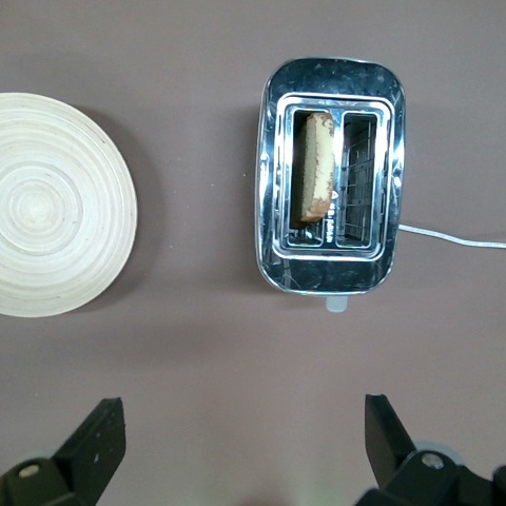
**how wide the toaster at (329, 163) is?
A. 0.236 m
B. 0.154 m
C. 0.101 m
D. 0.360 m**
B. 0.154 m

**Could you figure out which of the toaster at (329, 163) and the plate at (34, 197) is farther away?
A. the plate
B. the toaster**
A. the plate

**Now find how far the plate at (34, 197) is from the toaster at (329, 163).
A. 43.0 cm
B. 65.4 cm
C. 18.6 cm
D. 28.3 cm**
A. 43.0 cm

